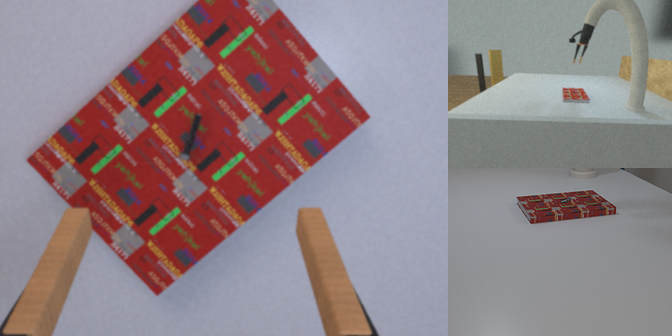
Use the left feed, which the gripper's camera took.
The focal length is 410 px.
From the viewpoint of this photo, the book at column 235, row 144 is 0.310 m away.
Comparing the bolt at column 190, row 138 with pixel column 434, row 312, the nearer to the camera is the bolt at column 190, row 138.
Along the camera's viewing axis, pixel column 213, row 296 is 0.358 m out.
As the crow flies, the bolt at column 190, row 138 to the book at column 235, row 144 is 0.034 m.
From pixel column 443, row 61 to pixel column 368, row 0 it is 0.075 m.
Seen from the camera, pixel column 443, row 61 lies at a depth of 0.319 m.
